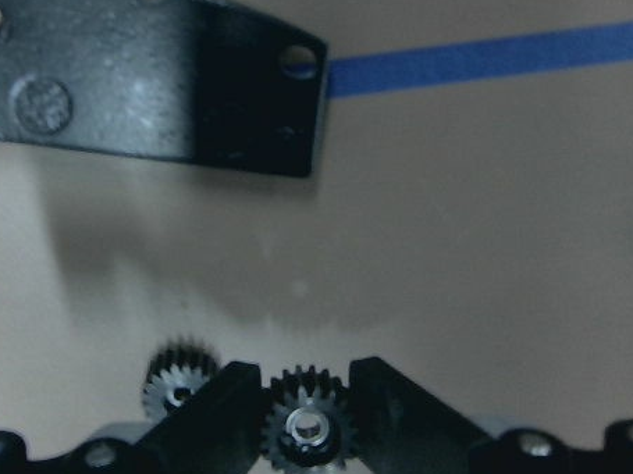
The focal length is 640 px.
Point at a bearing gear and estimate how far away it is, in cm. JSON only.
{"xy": [181, 370], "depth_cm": 17.4}
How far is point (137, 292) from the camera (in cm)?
17.6
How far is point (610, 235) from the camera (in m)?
0.18
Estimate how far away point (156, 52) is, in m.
0.15
